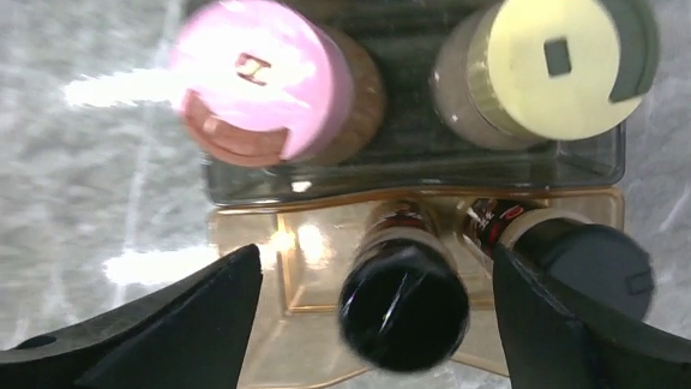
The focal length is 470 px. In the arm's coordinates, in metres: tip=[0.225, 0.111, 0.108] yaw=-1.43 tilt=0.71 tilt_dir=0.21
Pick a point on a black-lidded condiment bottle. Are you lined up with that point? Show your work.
Black-lidded condiment bottle: at (404, 301)
Spot straight below the gripper: (374, 259)
Gap right in the image: about 0.010 m
Gap up in the image: about -0.008 m
Image right, in the arm's axes = (cos(yaw), sin(yaw)) = (cos(-1.43), sin(-1.43)) = (0.140, -0.990)
Image up, in the arm's axes = (-sin(yaw), cos(yaw)) = (0.990, 0.140)
Move = gap right * image right + gap up * image up = 0.010 * (0.140, -0.990) + (-0.008) * (0.990, 0.140) = (-0.007, -0.011) m
Goal = tip + move = (0.225, 0.111) + (-0.007, -0.011) = (0.218, 0.100) m
Distance to move = sqrt((-0.007)^2 + (-0.011)^2) = 0.013 m
Lined up (within 0.02 m)? 0.013 < 0.02, so yes
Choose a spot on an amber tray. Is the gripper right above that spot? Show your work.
Amber tray: at (268, 329)
Spot straight below the gripper: (374, 259)
Gap right in the image: about -0.071 m
Gap up in the image: about -0.071 m
Image right, in the arm's axes = (cos(yaw), sin(yaw)) = (cos(-1.43), sin(-1.43)) = (0.140, -0.990)
Image up, in the arm's axes = (-sin(yaw), cos(yaw)) = (0.990, 0.140)
Move = gap right * image right + gap up * image up = -0.071 * (0.140, -0.990) + (-0.071) * (0.990, 0.140) = (-0.080, 0.060) m
Goal = tip + move = (0.225, 0.111) + (-0.080, 0.060) = (0.145, 0.171) m
Distance to move = sqrt((-0.080)^2 + 0.060^2) = 0.100 m
Lined up (within 0.02 m)? 0.100 >= 0.02, so no
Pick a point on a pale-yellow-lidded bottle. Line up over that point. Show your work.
Pale-yellow-lidded bottle: at (556, 41)
Spot straight below the gripper: (374, 259)
Gap right in the image: about 0.050 m
Gap up in the image: about 0.064 m
Image right, in the arm's axes = (cos(yaw), sin(yaw)) = (cos(-1.43), sin(-1.43)) = (0.140, -0.990)
Image up, in the arm's axes = (-sin(yaw), cos(yaw)) = (0.990, 0.140)
Move = gap right * image right + gap up * image up = 0.050 * (0.140, -0.990) + 0.064 * (0.990, 0.140) = (0.070, -0.041) m
Goal = tip + move = (0.225, 0.111) + (0.070, -0.041) = (0.295, 0.070) m
Distance to move = sqrt(0.070^2 + (-0.041)^2) = 0.081 m
Lined up before moving (within 0.02 m)? 0.081 >= 0.02, so no
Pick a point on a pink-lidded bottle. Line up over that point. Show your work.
Pink-lidded bottle: at (263, 77)
Spot straight below the gripper: (374, 259)
Gap right in the image: about -0.029 m
Gap up in the image: about 0.055 m
Image right, in the arm's axes = (cos(yaw), sin(yaw)) = (cos(-1.43), sin(-1.43)) = (0.140, -0.990)
Image up, in the arm's axes = (-sin(yaw), cos(yaw)) = (0.990, 0.140)
Move = gap right * image right + gap up * image up = -0.029 * (0.140, -0.990) + 0.055 * (0.990, 0.140) = (0.050, 0.036) m
Goal = tip + move = (0.225, 0.111) + (0.050, 0.036) = (0.275, 0.147) m
Distance to move = sqrt(0.050^2 + 0.036^2) = 0.062 m
Lined up before moving (within 0.02 m)? 0.062 >= 0.02, so no
